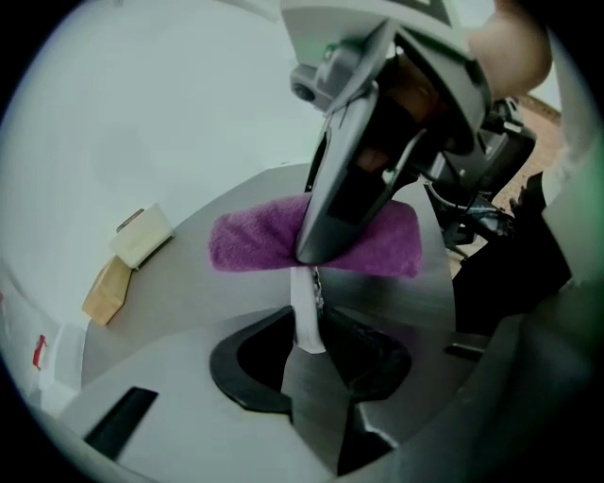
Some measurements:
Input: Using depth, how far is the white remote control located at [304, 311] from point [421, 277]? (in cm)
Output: ~13.4 cm.
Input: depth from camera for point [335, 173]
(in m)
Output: ~0.067 m.
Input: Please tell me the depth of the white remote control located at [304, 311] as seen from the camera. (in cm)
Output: ~8.4 cm.
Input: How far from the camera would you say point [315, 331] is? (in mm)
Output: ~76 mm.
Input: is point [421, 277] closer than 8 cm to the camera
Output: No.
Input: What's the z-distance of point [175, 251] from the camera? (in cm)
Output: ~30.8 cm.
